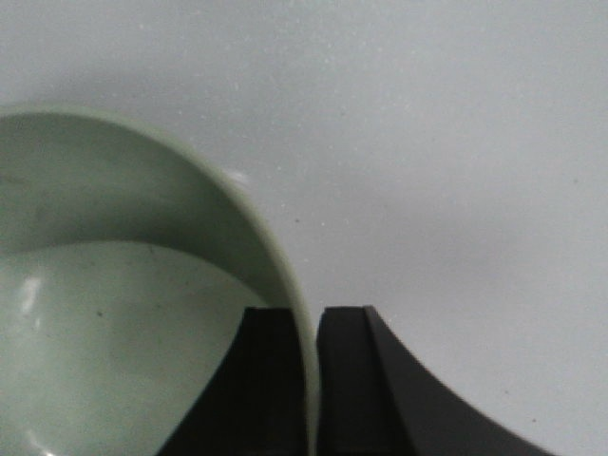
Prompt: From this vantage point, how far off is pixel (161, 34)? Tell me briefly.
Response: Looks like 17.7 cm.

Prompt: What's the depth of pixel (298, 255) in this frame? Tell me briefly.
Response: Looks like 17.1 cm.

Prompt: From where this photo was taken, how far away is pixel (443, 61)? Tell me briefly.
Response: About 17.2 cm.

